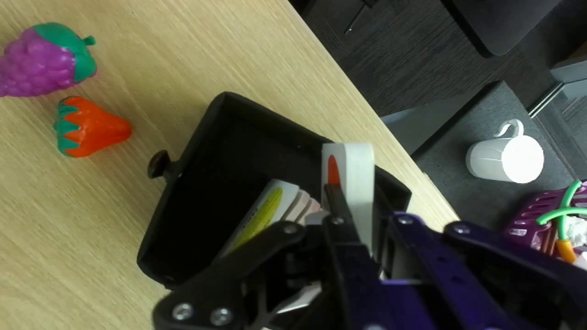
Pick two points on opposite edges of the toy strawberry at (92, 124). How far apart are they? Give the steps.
Real size: about 4.0 cm
Edge pixels: (86, 156), (97, 105)
Apparent size = sqrt((97 - 86)^2 + (156 - 105)^2) = 52 px
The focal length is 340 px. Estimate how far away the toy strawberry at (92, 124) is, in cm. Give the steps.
Depth = focal length * real size / apparent size = 340 * 4.0 / 52 = 26.2 cm
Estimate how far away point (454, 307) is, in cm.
7.8
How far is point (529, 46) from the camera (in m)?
1.34
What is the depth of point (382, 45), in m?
1.21
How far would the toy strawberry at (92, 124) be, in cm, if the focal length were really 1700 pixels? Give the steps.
Depth = focal length * real size / apparent size = 1700 * 4.0 / 52 = 130.8 cm
